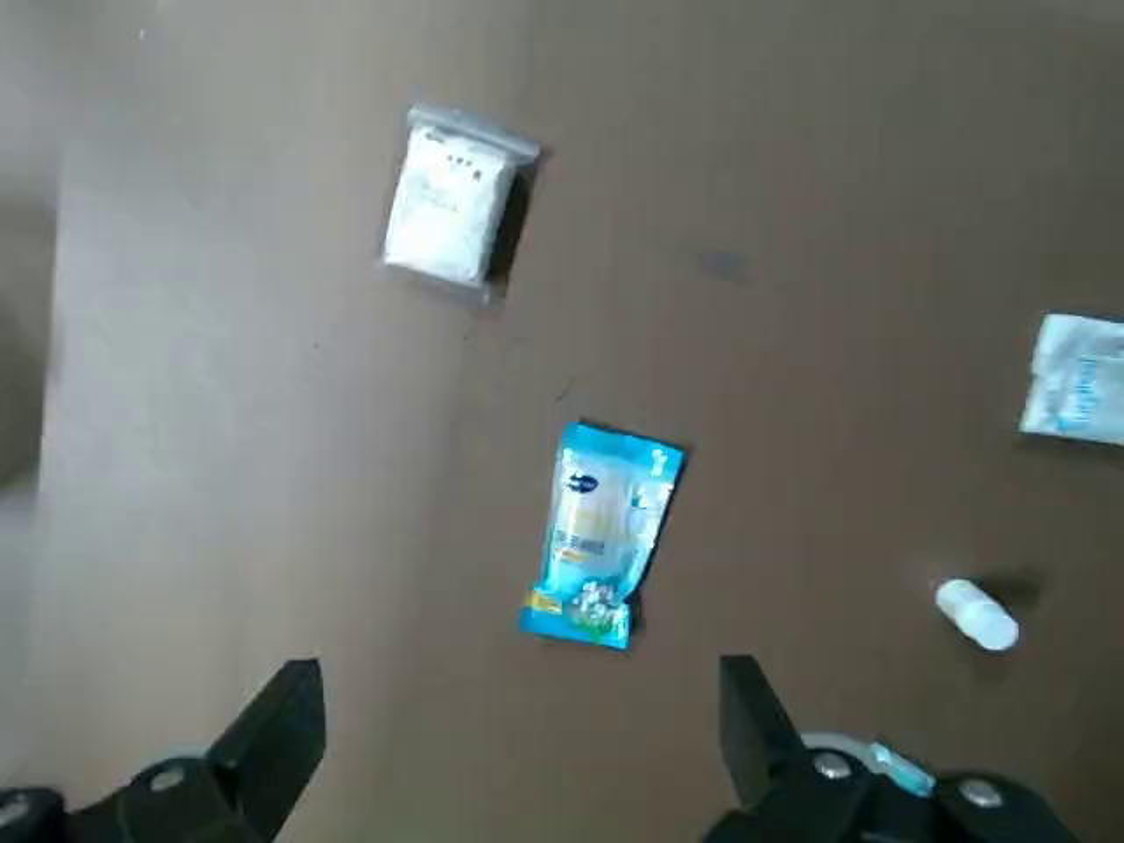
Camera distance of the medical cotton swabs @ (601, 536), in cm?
53.5 cm

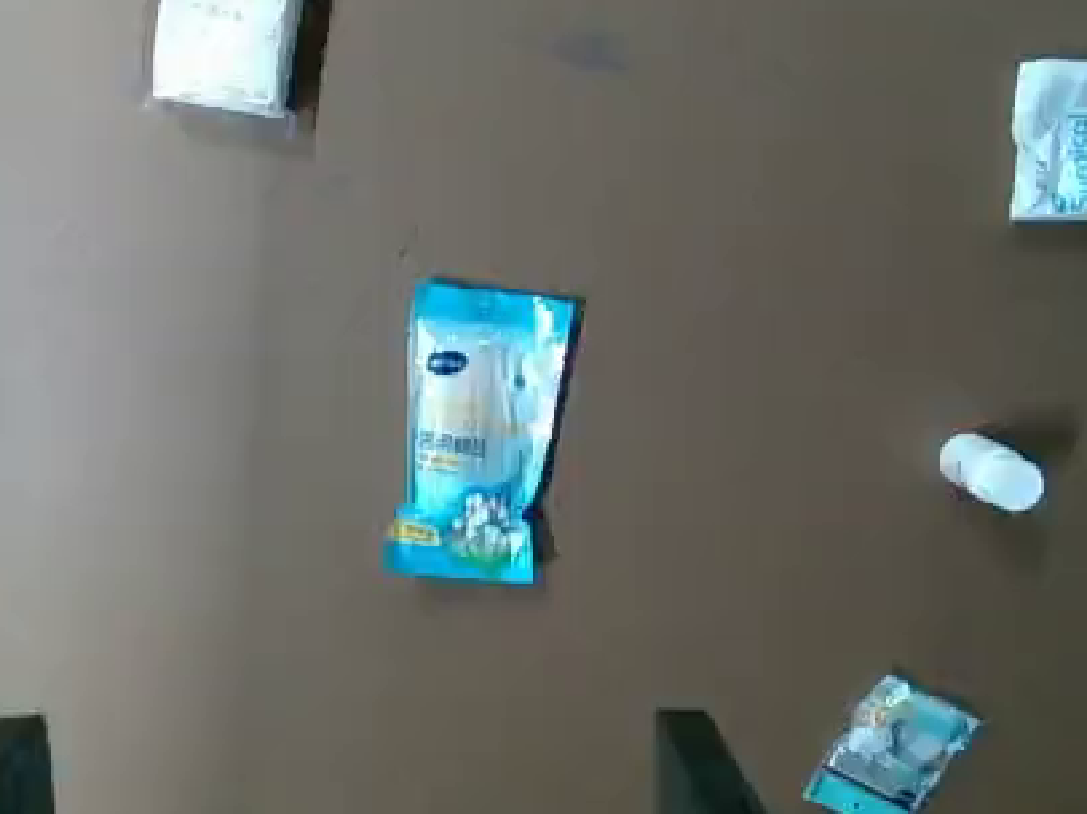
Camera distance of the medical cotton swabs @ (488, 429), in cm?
60.8 cm

